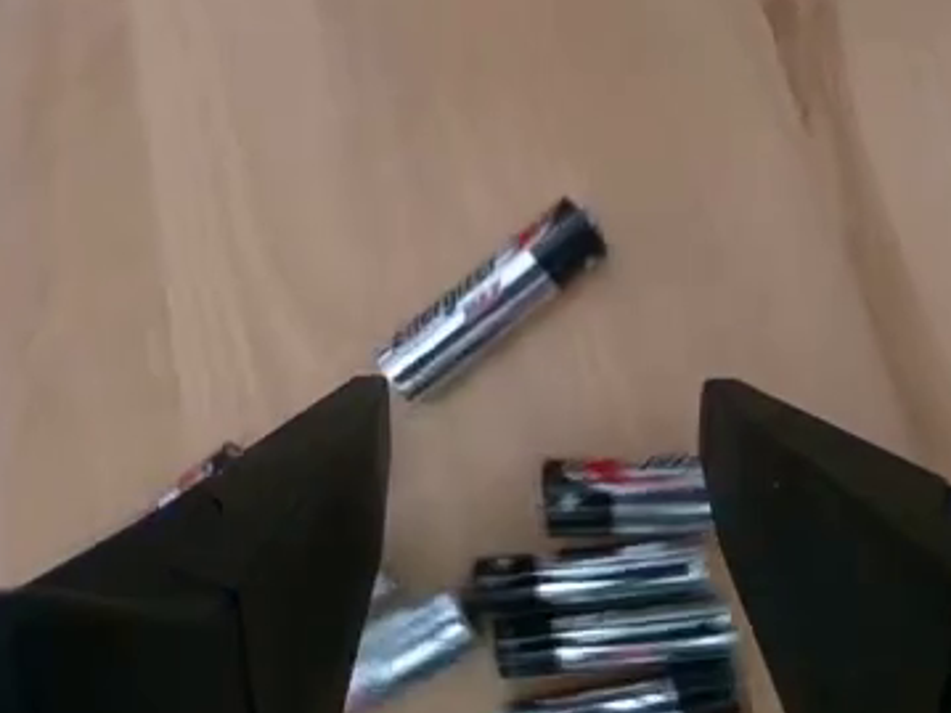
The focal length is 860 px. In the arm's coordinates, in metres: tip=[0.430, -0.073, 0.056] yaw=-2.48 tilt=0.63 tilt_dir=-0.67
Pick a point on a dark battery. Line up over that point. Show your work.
Dark battery: at (645, 573)
Where the gripper would land: (591, 439)
Gap right in the image ≈ 0.009 m
Gap up in the image ≈ -0.023 m
Image right, in the arm's axes = (cos(yaw), sin(yaw)) = (cos(-2.48), sin(-2.48)) = (-0.789, -0.614)
Image up, in the arm's axes = (-sin(yaw), cos(yaw)) = (0.614, -0.789)
Move = gap right × image right + gap up × image up = 0.009 × (-0.789, -0.614) + (-0.023) × (0.614, -0.789) = (-0.021, 0.013) m
Target = tip + move = (0.430, -0.073) + (-0.021, 0.013) = (0.409, -0.060) m
Length of the move = √((-0.021)² + 0.013²) = 0.025 m
Lined up to begin with (within 0.02 m)? 0.025 ≥ 0.02, so no
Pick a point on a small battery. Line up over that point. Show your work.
Small battery: at (414, 640)
Where the gripper would land: (591, 439)
Gap right in the image ≈ -0.032 m
Gap up in the image ≈ -0.035 m
Image right, in the arm's axes = (cos(yaw), sin(yaw)) = (cos(-2.48), sin(-2.48)) = (-0.789, -0.614)
Image up, in the arm's axes = (-sin(yaw), cos(yaw)) = (0.614, -0.789)
Move = gap right × image right + gap up × image up = -0.032 × (-0.789, -0.614) + (-0.035) × (0.614, -0.789) = (0.004, 0.047) m
Target = tip + move = (0.430, -0.073) + (0.004, 0.047) = (0.434, -0.026) m
Length of the move = √(0.004² + 0.047²) = 0.047 m
Lined up to begin with (within 0.02 m)? 0.047 ≥ 0.02, so no
